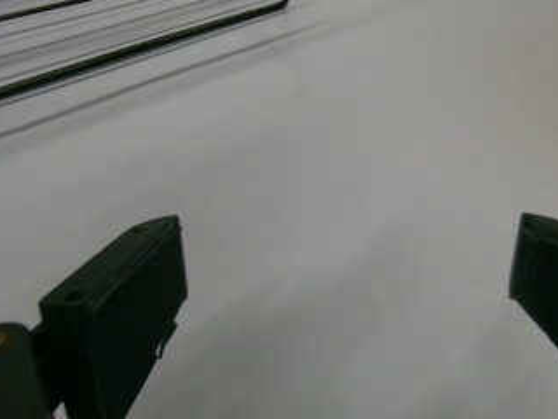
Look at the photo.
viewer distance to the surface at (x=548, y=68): 0.22 meters
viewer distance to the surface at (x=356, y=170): 0.17 meters
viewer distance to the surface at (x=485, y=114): 0.19 meters
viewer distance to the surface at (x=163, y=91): 0.20 meters
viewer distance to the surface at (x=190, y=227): 0.15 meters
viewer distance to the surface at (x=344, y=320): 0.13 meters
